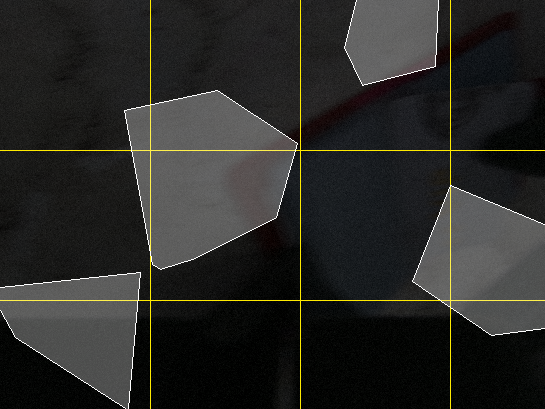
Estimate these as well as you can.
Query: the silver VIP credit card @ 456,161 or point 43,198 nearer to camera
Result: Point 43,198
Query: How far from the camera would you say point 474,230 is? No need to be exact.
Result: Approximately 18 cm
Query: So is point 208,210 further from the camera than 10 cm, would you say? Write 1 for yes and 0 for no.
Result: 1
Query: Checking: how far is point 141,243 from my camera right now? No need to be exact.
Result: Approximately 13 cm
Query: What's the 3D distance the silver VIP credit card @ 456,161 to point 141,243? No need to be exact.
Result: Approximately 13 cm
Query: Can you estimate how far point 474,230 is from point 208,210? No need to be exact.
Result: Approximately 14 cm
